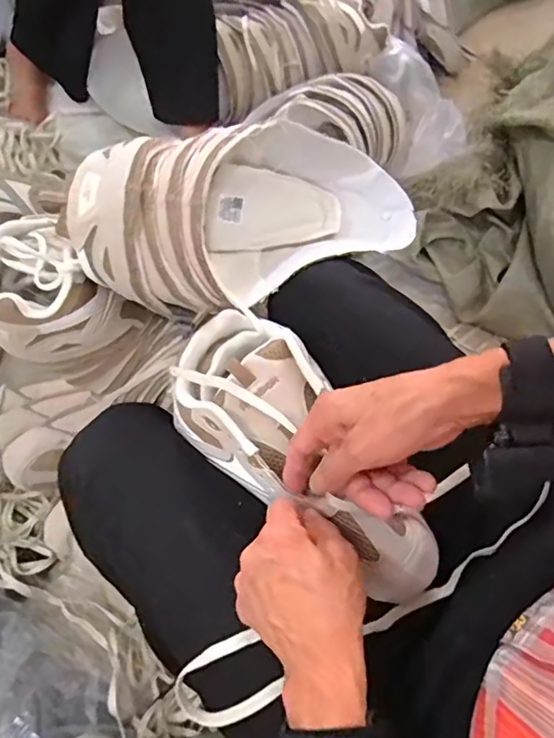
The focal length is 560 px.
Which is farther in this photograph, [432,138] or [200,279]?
[432,138]

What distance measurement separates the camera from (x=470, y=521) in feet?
1.357

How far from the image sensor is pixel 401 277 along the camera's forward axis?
86.2 centimetres

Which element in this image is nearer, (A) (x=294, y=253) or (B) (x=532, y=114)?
(A) (x=294, y=253)

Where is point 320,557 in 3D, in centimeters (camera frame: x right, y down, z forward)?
(2.5, 11.1, 32.7)

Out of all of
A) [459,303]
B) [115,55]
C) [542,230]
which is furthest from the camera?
[115,55]

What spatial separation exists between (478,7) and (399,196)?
0.805 metres

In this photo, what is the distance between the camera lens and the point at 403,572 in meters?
0.381

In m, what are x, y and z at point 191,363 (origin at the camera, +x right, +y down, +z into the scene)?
(-0.067, -0.005, 0.438)

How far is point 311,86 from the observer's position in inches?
32.50

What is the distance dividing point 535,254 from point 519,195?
12.6 centimetres

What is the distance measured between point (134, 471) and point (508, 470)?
271 mm

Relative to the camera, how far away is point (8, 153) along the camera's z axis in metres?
0.819

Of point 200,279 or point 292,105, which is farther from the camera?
point 292,105

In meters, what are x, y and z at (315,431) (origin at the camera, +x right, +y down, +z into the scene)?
(0.025, 0.040, 0.359)

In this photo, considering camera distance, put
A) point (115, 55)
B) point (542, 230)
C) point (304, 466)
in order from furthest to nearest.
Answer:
point (115, 55), point (542, 230), point (304, 466)

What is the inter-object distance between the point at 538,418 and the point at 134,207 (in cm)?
33.3

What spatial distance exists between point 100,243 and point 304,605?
1.058 feet

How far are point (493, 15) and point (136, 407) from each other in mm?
1123

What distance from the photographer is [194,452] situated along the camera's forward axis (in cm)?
43.2

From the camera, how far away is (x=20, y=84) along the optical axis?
100.0cm

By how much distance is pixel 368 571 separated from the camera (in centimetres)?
38.4

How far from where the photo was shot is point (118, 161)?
46.2 centimetres
